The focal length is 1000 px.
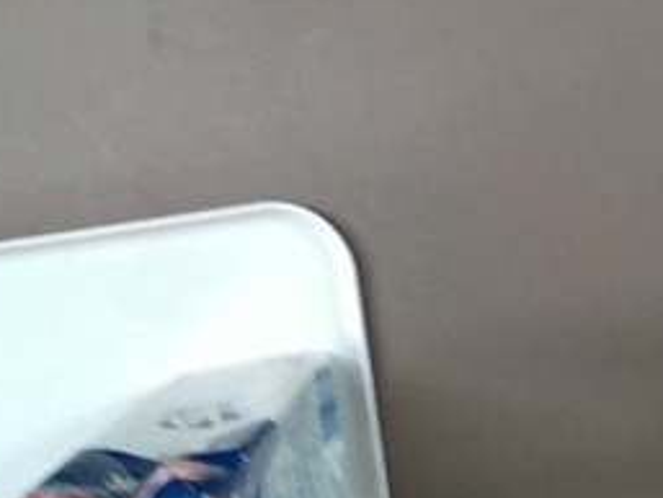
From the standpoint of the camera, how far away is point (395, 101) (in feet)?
1.375

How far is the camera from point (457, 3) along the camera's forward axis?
0.412 meters

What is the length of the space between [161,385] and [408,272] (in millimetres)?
118

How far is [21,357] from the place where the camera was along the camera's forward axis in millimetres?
447

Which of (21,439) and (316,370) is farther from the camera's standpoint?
(21,439)

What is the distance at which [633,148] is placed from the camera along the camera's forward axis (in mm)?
407

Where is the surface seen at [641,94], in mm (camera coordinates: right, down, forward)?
(126, -63, 405)

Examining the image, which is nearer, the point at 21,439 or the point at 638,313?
the point at 638,313

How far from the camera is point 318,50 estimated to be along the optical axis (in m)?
0.421

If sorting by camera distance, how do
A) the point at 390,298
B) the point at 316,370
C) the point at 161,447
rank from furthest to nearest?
1. the point at 390,298
2. the point at 316,370
3. the point at 161,447

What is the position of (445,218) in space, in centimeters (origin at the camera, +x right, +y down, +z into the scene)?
(4.8, -1.3, 42.0)

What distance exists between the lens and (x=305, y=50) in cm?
42.2

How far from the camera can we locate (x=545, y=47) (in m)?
0.409

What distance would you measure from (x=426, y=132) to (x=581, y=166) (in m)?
0.065

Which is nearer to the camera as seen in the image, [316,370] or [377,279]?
[316,370]

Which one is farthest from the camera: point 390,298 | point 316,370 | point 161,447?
point 390,298

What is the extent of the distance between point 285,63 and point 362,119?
0.041 meters

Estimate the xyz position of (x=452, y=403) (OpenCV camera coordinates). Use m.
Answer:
(0.052, 0.066, 0.426)

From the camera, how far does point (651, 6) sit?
402 millimetres

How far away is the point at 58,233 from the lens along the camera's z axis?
43.9 centimetres

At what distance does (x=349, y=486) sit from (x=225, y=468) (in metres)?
0.146

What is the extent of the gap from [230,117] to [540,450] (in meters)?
0.193

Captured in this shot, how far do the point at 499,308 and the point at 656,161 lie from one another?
8.8cm
